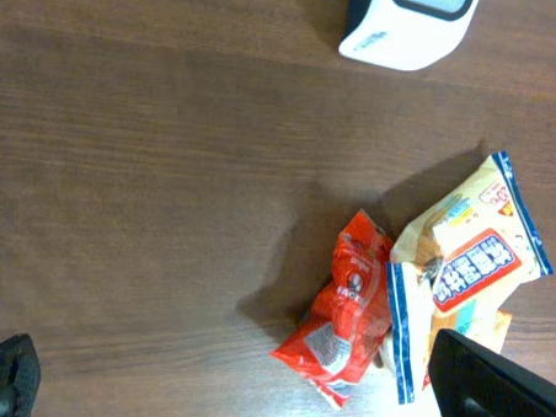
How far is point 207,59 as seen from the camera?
1.091 ft

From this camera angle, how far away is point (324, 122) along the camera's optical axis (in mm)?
373

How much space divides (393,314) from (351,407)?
129mm

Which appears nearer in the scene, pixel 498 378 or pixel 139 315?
pixel 498 378

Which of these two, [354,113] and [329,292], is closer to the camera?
[329,292]

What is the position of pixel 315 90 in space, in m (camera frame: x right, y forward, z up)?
(0.033, 0.367, 0.107)

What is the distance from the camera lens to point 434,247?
392 mm

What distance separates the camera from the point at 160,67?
32.1 centimetres

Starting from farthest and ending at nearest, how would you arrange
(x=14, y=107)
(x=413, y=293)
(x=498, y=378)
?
(x=413, y=293), (x=14, y=107), (x=498, y=378)

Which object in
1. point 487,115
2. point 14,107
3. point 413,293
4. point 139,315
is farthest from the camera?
point 487,115

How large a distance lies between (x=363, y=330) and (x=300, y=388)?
9.3 cm

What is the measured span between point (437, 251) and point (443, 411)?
0.317 meters

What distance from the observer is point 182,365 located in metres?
0.349

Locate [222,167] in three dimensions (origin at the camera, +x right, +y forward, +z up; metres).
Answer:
(-0.050, 0.345, 0.035)

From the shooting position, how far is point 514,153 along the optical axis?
450 millimetres

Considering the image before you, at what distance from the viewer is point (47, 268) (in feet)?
1.000

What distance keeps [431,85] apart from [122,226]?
321 mm

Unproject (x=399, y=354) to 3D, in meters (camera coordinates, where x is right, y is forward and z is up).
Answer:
(0.102, 0.350, -0.125)

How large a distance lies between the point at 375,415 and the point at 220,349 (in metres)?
0.187

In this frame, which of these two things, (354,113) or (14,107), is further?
(354,113)

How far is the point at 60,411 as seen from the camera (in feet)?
1.040

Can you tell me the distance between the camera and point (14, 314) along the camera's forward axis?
29.9 cm

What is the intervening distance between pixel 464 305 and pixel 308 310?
0.147 m
